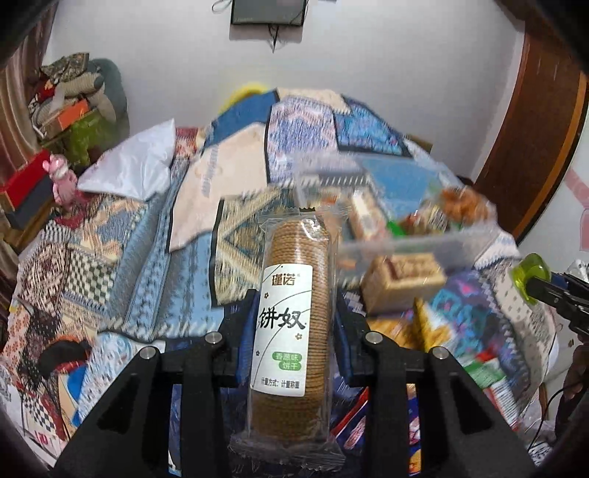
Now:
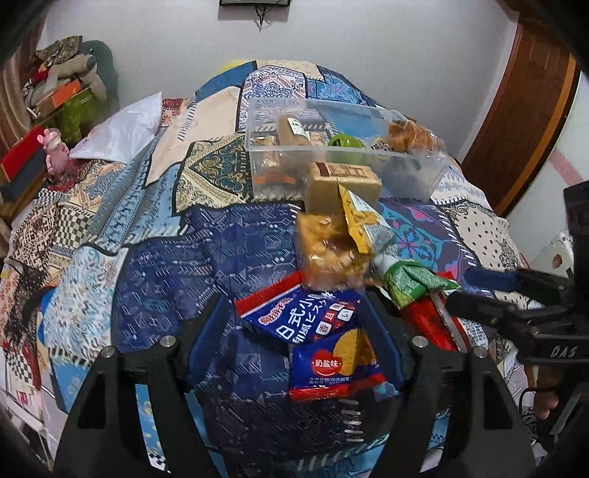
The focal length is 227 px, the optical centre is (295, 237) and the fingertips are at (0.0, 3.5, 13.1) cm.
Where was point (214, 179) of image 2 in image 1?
[255, 256]
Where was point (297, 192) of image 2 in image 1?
[353, 277]
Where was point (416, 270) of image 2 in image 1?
[474, 376]
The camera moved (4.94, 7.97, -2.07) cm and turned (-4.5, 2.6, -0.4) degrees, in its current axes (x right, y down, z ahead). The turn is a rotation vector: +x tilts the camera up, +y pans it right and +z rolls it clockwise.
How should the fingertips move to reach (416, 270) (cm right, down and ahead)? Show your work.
Match in image 1: (474, 376)
Lens distortion: too large to triangulate
Estimated depth ≈ 14.7 cm
Right of the camera ≈ 8.8 cm
Down from the camera ≈ 2.4 cm
From the fingertips = (right, down, depth) − fingertips = (8.8, 2.4, 14.7) − (0.0, 3.5, 13.1) = (8.8, -1.1, 1.6) cm
Would the fingertips close on that exact spot? no
